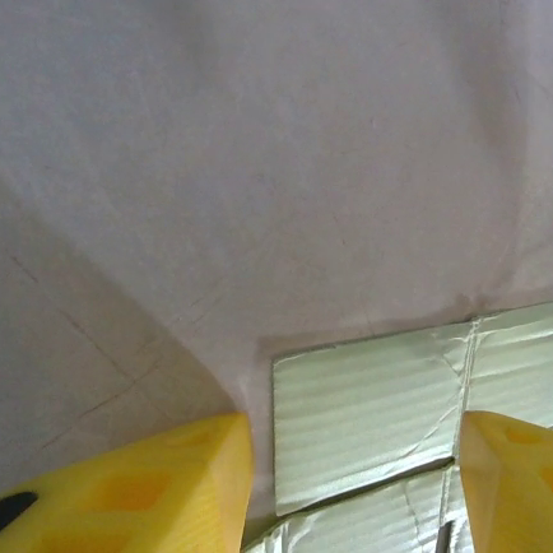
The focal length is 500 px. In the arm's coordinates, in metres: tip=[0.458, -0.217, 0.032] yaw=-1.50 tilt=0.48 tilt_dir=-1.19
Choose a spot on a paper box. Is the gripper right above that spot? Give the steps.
Paper box: pixel (371, 407)
Where the gripper would land: (332, 409)
Offset right in the picture ≈ 0.009 m
Offset up in the picture ≈ -0.003 m
Picture right, in the arm's axes = (cos(yaw), sin(yaw)) = (cos(-1.50), sin(-1.50)) = (0.071, -0.997)
Picture up, in the arm's axes = (-sin(yaw), cos(yaw)) = (0.997, 0.071)
Move = offset right × picture right + offset up × picture up = 0.009 × (0.071, -0.997) + (-0.003) × (0.997, 0.071) = (-0.002, -0.009) m
Goal = tip + move = (0.458, -0.217) + (-0.002, -0.009) = (0.456, -0.226) m
Length of the move = √((-0.002)² + (-0.009)²) = 0.009 m
Lined up (within 0.02 m)? 0.009 < 0.02, so yes
